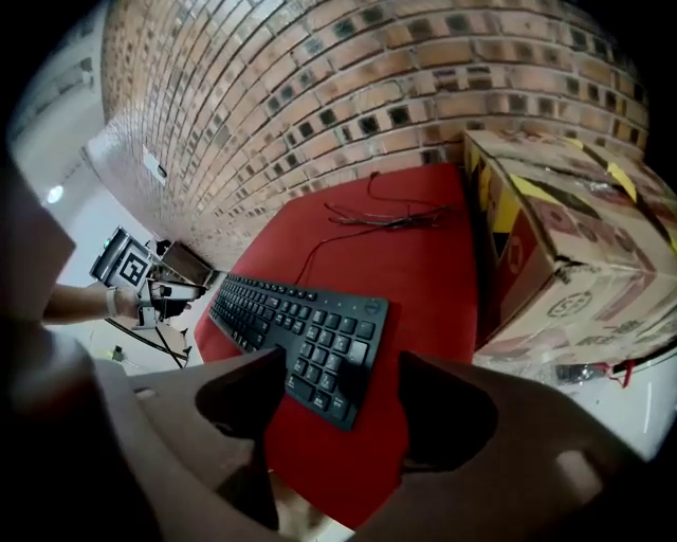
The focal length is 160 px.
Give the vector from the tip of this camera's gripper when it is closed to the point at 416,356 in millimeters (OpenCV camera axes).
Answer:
(44, -13, -38)

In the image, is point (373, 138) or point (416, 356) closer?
point (416, 356)

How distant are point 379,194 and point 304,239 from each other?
19.9 cm

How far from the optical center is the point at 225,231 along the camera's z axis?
110.4cm

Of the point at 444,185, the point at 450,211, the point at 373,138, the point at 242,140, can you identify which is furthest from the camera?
the point at 242,140

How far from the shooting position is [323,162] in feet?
1.438

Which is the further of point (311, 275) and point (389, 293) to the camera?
point (311, 275)

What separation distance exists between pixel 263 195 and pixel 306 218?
0.395 meters

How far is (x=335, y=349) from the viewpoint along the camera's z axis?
0.153m

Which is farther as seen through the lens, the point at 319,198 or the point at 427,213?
the point at 319,198

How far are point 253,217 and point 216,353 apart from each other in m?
0.791

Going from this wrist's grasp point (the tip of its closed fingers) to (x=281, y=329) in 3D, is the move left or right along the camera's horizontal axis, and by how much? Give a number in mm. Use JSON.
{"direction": "left", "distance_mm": 69}

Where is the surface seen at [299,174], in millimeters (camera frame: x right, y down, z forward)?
(-139, -352, 500)

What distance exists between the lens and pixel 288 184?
0.556 meters

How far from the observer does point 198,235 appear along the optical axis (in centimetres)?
145.5

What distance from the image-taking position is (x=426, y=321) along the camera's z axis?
0.145 m

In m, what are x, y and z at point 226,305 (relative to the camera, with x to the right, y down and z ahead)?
(-0.244, 0.068, 0.303)

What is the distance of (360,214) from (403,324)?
0.238m

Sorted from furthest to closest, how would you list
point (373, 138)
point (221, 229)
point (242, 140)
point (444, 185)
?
point (221, 229), point (242, 140), point (373, 138), point (444, 185)

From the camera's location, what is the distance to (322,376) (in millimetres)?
142

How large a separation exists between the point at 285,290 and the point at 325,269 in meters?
0.072

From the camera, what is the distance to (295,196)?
59.8cm

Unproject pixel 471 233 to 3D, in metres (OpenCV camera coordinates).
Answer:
(0.178, -0.055, 0.176)

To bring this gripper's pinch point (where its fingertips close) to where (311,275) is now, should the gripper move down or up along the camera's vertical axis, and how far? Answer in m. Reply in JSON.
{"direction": "up", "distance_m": 0.050}

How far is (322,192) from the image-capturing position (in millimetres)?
507

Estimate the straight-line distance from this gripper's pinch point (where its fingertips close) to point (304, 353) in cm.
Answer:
7.6

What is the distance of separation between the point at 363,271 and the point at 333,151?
0.397 metres
